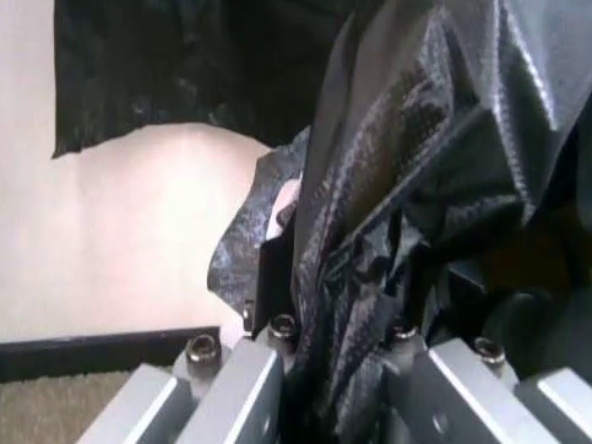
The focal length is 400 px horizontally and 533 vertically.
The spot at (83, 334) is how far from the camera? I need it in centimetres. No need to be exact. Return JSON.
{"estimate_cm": 52}
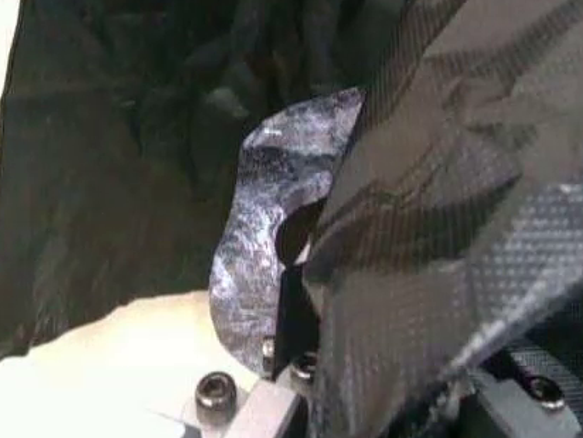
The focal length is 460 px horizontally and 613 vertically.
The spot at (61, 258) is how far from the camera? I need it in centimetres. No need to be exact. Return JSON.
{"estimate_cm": 27}
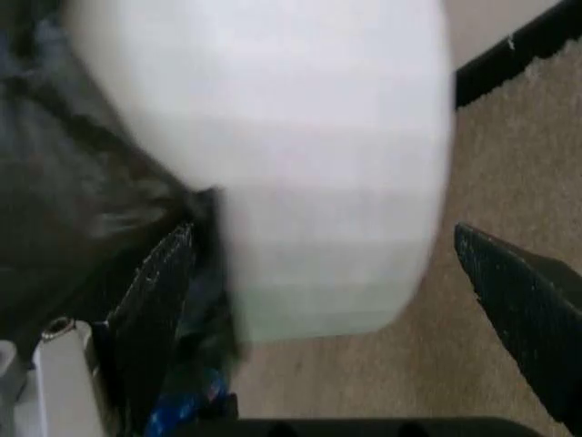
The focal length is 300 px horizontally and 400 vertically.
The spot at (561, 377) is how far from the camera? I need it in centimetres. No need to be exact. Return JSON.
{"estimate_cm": 7}
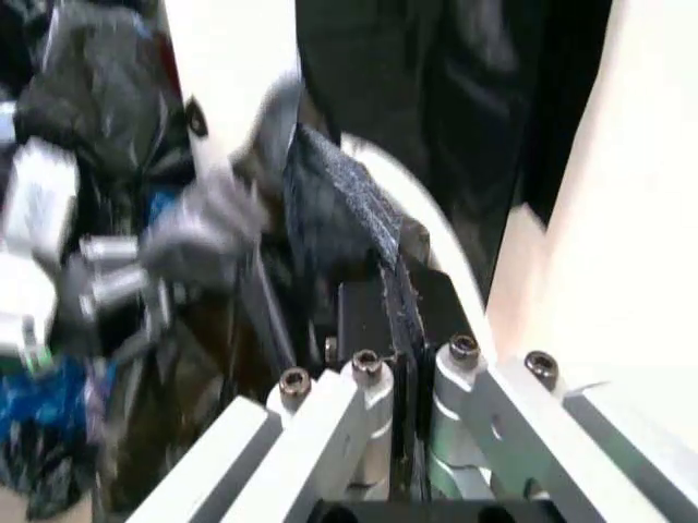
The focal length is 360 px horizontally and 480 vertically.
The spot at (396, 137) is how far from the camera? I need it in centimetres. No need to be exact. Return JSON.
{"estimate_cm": 42}
